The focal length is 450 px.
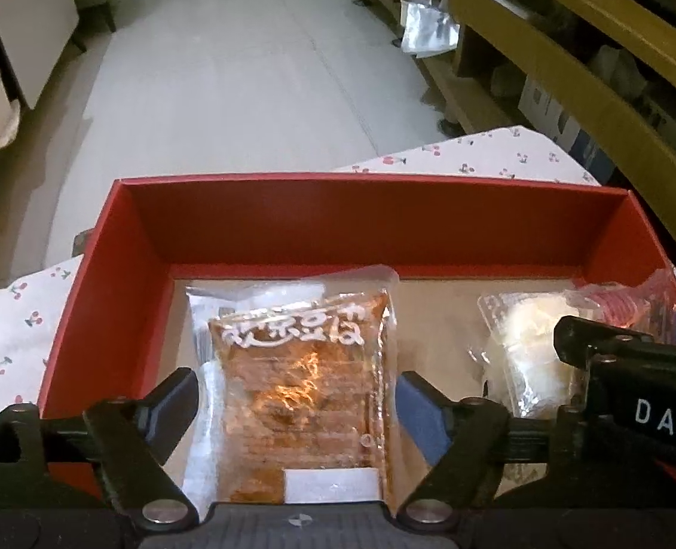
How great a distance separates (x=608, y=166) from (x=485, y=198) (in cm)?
37.7

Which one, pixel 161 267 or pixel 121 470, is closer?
pixel 121 470

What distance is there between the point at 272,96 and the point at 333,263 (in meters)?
0.76

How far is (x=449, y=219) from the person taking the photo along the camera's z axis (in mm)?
228

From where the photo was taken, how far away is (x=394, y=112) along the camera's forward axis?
868 millimetres

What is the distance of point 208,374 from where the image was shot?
0.19 meters

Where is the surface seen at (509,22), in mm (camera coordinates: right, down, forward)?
(227, -322, 481)

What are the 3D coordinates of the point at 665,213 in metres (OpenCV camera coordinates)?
(0.294, -0.054, 0.319)

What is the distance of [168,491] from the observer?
63 mm

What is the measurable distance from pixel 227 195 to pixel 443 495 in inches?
7.10

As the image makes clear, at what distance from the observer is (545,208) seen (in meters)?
0.22

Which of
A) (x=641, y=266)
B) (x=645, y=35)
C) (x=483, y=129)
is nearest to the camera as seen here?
(x=641, y=266)

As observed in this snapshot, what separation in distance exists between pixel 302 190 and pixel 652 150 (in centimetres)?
32.9

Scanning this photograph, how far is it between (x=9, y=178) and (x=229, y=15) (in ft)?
2.87

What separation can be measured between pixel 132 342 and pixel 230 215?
82 mm

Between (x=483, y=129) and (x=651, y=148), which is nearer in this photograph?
(x=651, y=148)

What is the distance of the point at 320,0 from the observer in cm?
132.1

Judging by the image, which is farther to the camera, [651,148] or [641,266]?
[651,148]

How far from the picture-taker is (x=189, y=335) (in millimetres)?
228

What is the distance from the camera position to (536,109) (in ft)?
2.01

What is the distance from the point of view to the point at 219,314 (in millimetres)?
207

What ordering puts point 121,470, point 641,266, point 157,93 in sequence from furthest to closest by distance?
point 157,93, point 641,266, point 121,470

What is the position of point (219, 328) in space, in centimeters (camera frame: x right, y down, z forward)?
(-5.4, 2.5, 19.8)
